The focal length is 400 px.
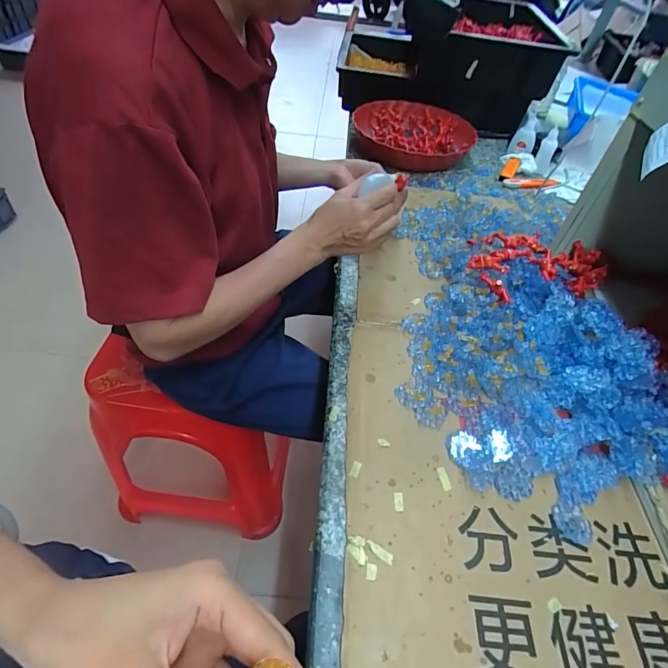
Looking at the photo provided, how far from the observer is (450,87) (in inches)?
34.84

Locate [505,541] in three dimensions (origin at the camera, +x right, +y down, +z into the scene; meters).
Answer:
(0.145, 0.176, 0.340)

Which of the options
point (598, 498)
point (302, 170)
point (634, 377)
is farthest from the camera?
point (302, 170)

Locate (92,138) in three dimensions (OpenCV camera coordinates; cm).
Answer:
(-19.2, -15.5, 31.8)

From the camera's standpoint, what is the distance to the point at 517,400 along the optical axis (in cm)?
42.2

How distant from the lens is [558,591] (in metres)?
0.32

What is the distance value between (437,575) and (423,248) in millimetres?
421

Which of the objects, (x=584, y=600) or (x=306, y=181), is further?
(x=306, y=181)

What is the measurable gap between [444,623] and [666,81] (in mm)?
535

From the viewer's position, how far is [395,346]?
1.537ft

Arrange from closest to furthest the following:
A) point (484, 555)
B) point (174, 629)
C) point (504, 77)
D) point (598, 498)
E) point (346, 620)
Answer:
point (174, 629), point (346, 620), point (484, 555), point (598, 498), point (504, 77)

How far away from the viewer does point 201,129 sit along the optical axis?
1.357 ft

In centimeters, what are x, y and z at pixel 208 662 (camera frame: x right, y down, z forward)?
(-6.3, 16.3, 19.9)

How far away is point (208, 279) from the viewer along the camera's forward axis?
45.3cm

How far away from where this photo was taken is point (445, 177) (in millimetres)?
759

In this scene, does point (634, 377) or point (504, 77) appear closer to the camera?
point (634, 377)

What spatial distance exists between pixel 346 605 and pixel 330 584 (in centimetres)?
1.9

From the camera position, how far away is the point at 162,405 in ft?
2.24

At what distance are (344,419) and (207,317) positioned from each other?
19.3cm

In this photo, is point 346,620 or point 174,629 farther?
point 346,620

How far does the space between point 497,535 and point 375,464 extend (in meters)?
0.12

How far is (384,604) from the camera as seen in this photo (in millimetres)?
301

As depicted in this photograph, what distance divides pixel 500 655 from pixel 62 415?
4.703 feet
